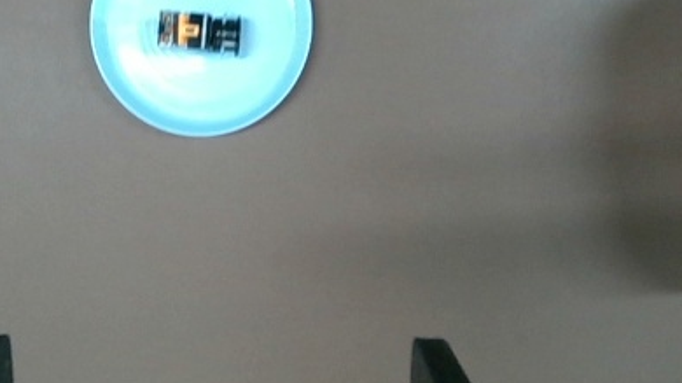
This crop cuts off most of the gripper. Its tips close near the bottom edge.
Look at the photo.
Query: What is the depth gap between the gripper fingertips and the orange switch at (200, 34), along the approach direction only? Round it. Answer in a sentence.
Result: The orange switch at (200, 34) lies ahead of the gripper tips, along the gripper axis, by 39 centimetres.
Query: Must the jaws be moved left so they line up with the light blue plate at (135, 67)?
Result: yes
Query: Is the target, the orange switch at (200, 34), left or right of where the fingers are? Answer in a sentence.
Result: Compared with the jaws, the orange switch at (200, 34) is off to the left.
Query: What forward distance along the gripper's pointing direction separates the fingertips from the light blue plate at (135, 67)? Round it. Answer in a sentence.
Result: Counting only the direction the gripper points, the light blue plate at (135, 67) is ahead of the jaw tips by 42 centimetres.
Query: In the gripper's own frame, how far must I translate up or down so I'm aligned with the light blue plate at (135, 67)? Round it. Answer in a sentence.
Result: The up/down offset of the light blue plate at (135, 67) from the tool axis, in the end effector's frame, is 7 centimetres up.
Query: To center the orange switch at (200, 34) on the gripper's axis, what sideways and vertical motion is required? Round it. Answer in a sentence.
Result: Aligning the claw with the orange switch at (200, 34) in the end effector's frame takes 3 centimetres left and 10 centimetres up.
